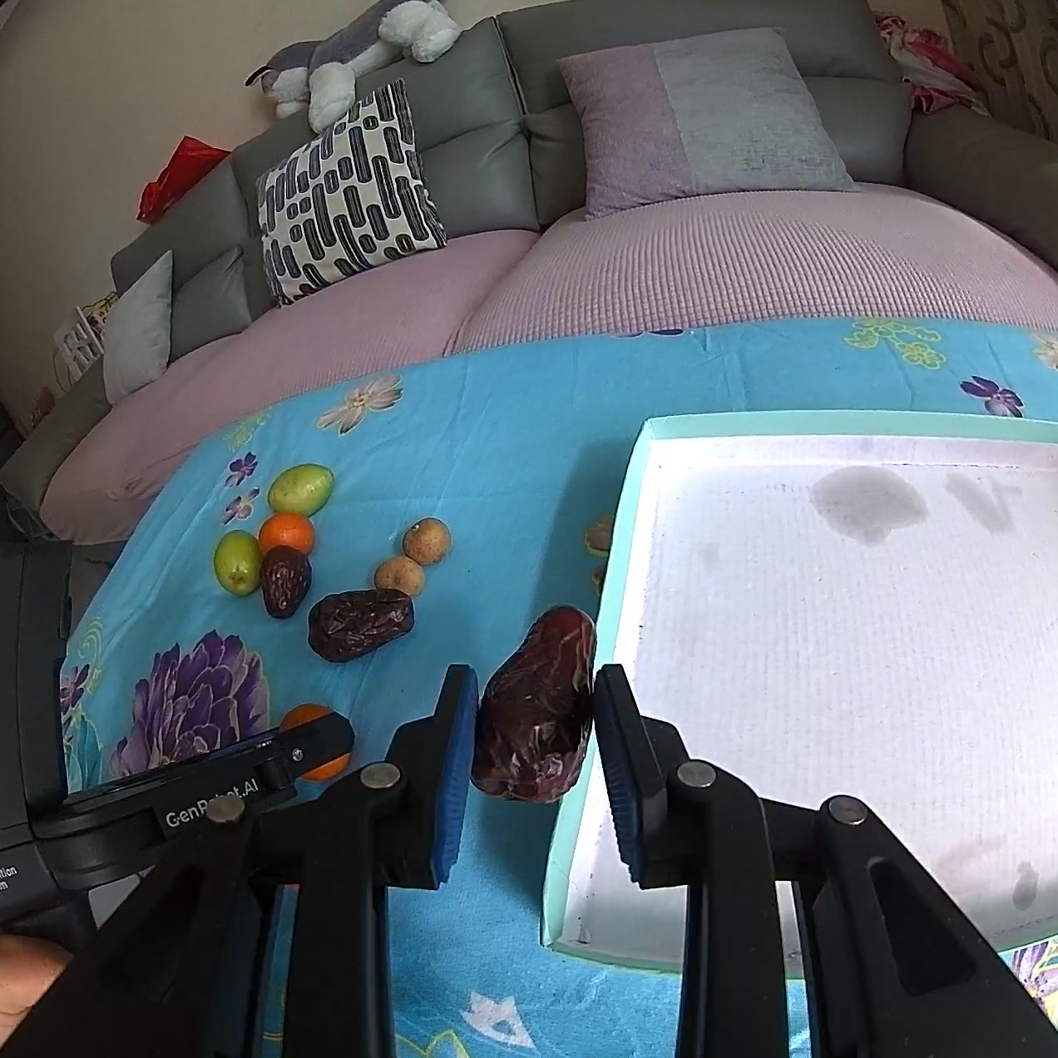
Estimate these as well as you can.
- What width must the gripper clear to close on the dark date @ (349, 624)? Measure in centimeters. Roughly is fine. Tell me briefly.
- The dark date @ (349, 624): about 3 cm.
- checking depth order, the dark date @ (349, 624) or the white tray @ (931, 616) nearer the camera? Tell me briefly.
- That's the white tray.
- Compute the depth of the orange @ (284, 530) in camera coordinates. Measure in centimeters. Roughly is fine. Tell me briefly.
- Depth: 30 cm.
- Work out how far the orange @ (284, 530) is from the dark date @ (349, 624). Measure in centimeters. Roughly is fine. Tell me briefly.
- It's about 11 cm.
